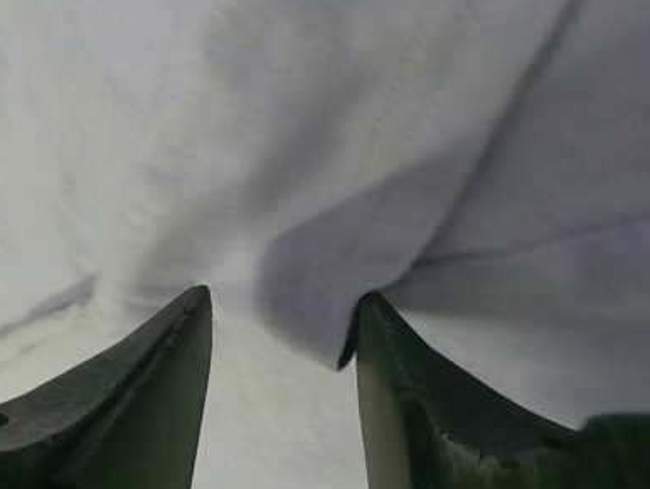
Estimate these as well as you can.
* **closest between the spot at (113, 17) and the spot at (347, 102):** the spot at (347, 102)
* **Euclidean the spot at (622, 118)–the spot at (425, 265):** 5.3 cm
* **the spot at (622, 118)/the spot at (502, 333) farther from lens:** the spot at (502, 333)
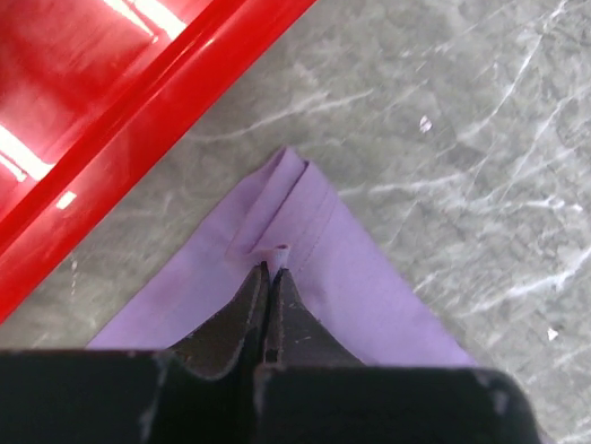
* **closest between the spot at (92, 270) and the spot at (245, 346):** the spot at (245, 346)
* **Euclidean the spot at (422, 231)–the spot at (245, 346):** 17.6 cm
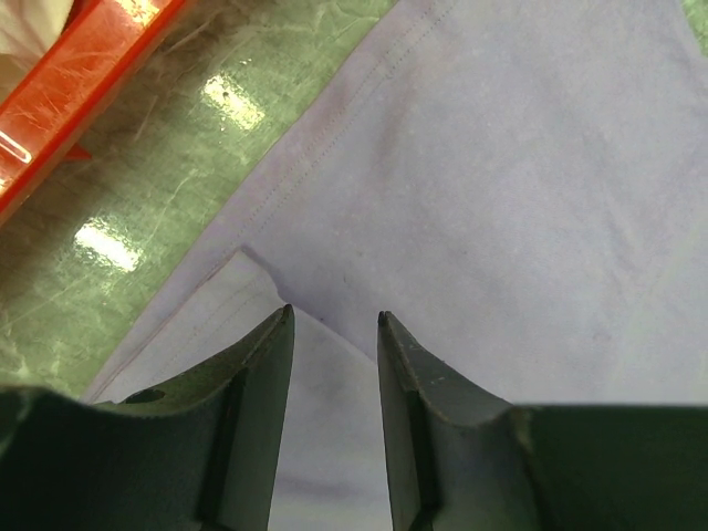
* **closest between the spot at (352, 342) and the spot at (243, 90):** the spot at (243, 90)
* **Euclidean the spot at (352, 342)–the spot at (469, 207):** 9.4 cm
